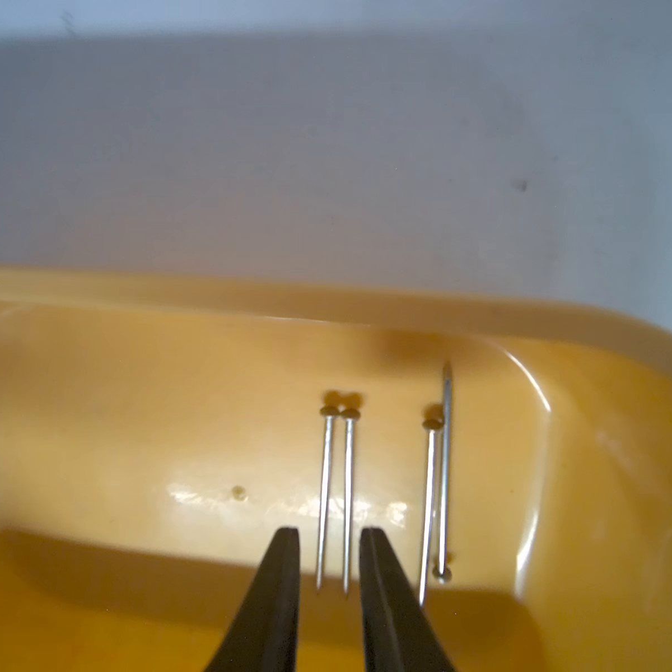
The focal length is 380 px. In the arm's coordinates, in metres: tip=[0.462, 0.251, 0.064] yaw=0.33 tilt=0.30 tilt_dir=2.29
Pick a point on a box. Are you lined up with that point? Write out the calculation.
Box: pixel (158, 437)
Going straight down, the gripper lands at: (342, 460)
Error right in the picture ≈ -0.070 m
Error up in the picture ≈ 0.004 m
Picture right, in the arm's axes = (cos(yaw), sin(yaw)) = (cos(0.33), sin(0.33)) = (0.946, 0.324)
Picture up, in the arm's axes = (-sin(yaw), cos(yaw)) = (-0.324, 0.946)
Move = error right × picture right + error up × picture up = -0.070 × (0.946, 0.324) + 0.004 × (-0.324, 0.946) = (-0.068, -0.019) m
Target = tip + move = (0.462, 0.251) + (-0.068, -0.019) = (0.394, 0.232) m
Distance to move = √((-0.068)² + (-0.019)²) = 0.071 m
Lined up (within 0.02 m)? 0.071 ≥ 0.02, so no
